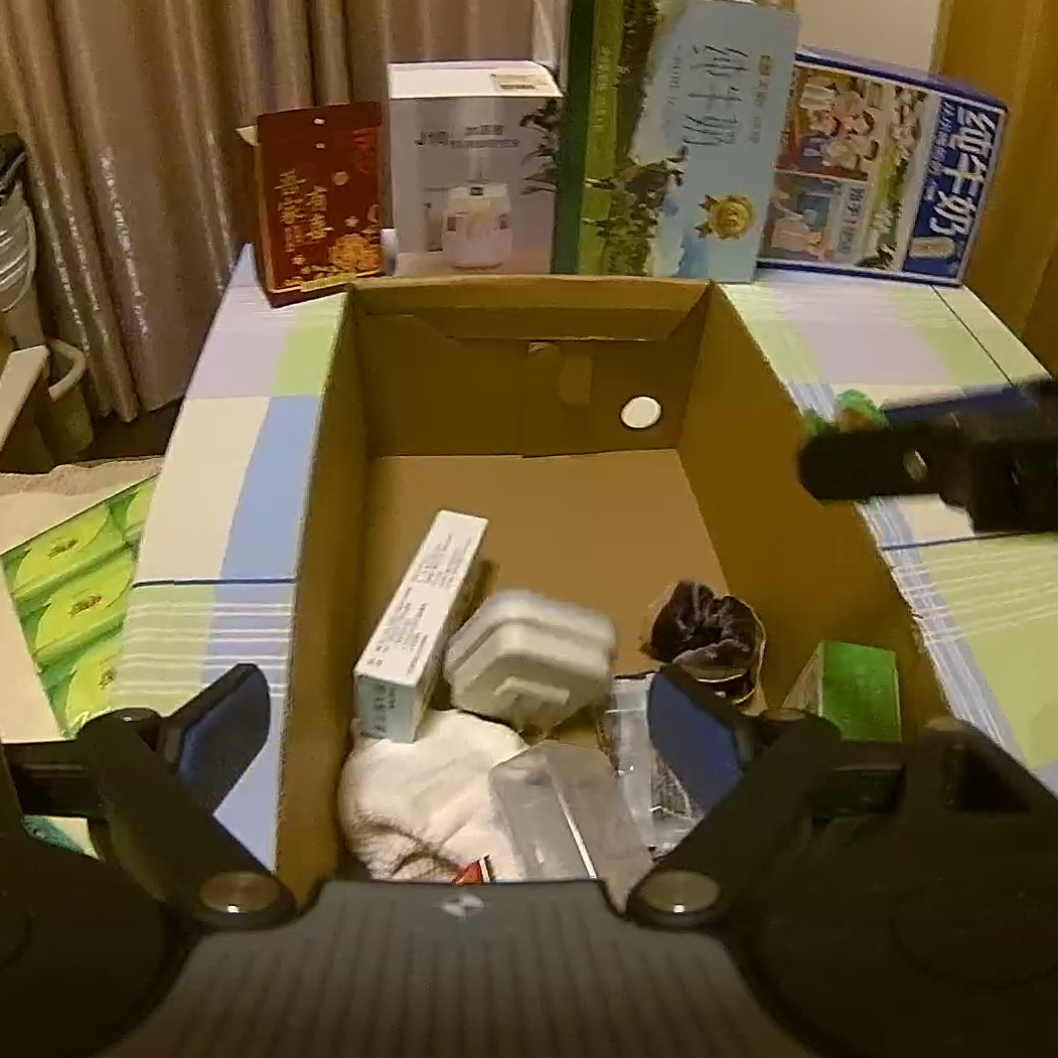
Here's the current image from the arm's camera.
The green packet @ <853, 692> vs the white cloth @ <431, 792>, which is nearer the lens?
That's the green packet.
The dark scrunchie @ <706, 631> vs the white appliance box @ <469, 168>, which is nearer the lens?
That's the dark scrunchie.
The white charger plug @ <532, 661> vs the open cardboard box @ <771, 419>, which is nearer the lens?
That's the white charger plug.
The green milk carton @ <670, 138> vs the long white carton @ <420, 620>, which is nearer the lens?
That's the long white carton.
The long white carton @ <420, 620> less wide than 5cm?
yep
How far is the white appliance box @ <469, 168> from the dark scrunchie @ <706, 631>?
0.417m or so.
